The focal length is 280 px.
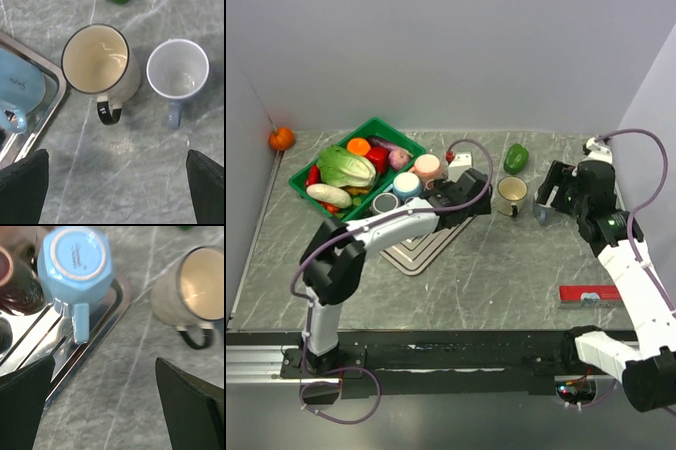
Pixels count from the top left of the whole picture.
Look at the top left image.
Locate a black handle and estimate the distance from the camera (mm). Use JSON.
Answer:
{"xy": [104, 111], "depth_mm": 335}

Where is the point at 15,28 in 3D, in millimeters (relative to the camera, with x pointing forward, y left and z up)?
(494, 166, 144)

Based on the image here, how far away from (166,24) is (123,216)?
11.24 inches

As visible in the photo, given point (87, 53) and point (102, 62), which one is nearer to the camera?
point (87, 53)

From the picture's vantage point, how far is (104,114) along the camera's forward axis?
1.099 feet

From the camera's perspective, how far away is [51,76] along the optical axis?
0.452 metres

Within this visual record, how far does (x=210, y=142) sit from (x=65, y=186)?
0.725ft

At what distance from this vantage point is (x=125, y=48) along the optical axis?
33.1 cm

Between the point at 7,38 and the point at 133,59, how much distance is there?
10.05 inches

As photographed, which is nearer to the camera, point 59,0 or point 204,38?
point 204,38

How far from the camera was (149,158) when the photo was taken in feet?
1.261

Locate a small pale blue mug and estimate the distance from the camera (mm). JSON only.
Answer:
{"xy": [176, 71], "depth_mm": 373}

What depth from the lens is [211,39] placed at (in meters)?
0.388

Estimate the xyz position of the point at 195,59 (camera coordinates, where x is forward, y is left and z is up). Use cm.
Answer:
(31.9, -9.7, 6.1)

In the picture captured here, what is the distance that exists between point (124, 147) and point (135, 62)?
0.121 m

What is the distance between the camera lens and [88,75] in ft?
1.293

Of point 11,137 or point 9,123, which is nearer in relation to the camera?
point 9,123

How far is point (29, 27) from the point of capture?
48.5cm

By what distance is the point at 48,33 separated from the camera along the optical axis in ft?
1.549
